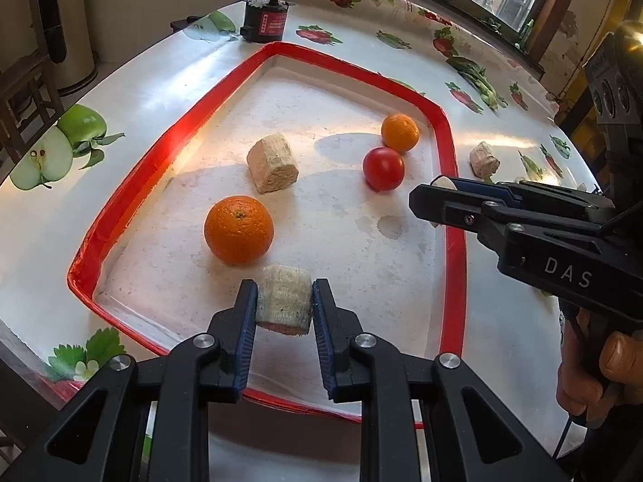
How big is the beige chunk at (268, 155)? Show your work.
Physical span: about 3.6 cm
Edges: (263, 137), (280, 189)
Apparent span = sqrt((280 - 263)^2 + (189 - 137)^2) = 55 px
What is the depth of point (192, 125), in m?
0.18
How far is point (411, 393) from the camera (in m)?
0.06
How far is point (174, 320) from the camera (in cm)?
13.1
